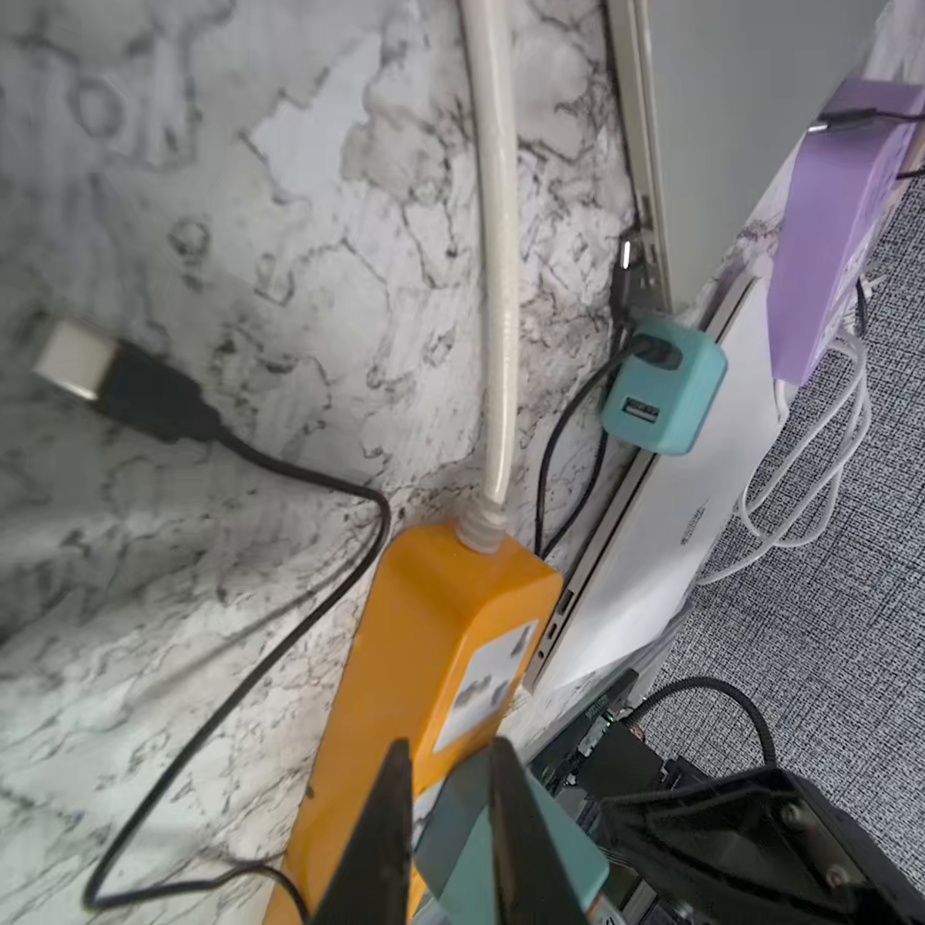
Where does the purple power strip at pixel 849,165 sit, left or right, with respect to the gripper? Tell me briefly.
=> The purple power strip at pixel 849,165? right.
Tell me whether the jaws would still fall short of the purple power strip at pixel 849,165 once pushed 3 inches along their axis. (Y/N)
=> Y
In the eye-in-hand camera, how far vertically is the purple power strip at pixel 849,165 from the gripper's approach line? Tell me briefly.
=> 3.9 inches up relative to the gripper axis.
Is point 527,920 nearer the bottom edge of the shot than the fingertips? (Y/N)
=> Y.
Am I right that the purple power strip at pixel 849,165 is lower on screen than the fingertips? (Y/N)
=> N.
